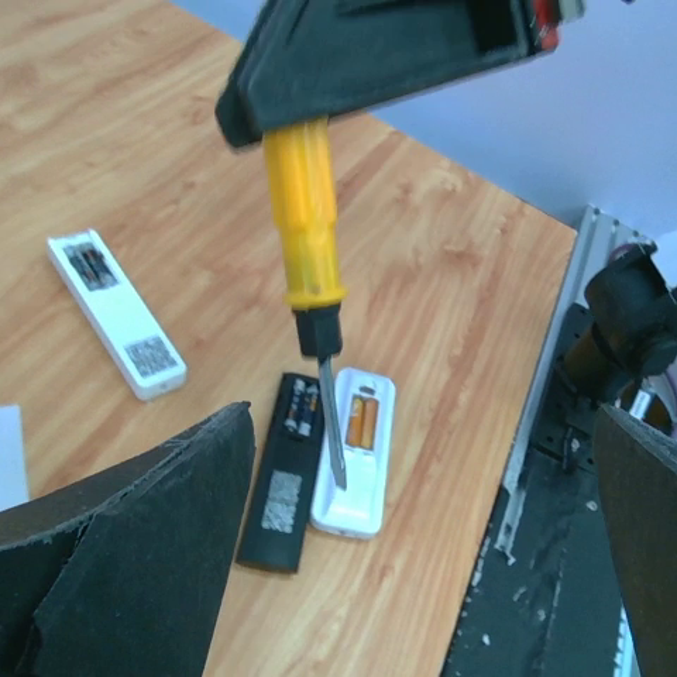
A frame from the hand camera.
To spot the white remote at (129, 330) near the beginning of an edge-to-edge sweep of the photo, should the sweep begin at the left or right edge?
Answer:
left
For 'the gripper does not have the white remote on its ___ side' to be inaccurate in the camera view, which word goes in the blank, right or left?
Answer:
left
